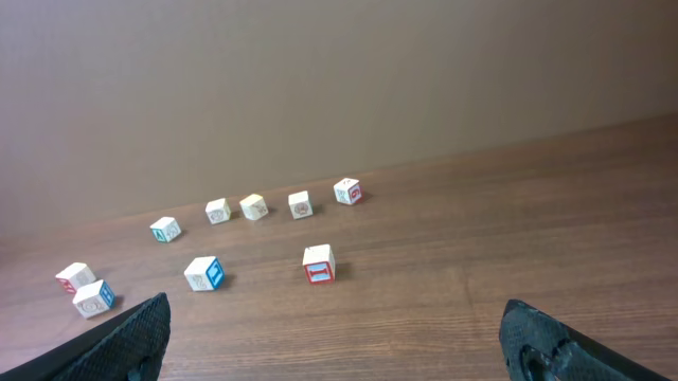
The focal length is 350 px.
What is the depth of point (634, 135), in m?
0.515
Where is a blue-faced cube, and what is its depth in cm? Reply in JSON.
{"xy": [206, 274], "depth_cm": 40.8}
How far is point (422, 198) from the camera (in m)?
0.499
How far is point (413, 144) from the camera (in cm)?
59.8
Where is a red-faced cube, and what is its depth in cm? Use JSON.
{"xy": [346, 188], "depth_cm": 52.1}
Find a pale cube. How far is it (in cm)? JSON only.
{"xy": [95, 296], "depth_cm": 42.0}
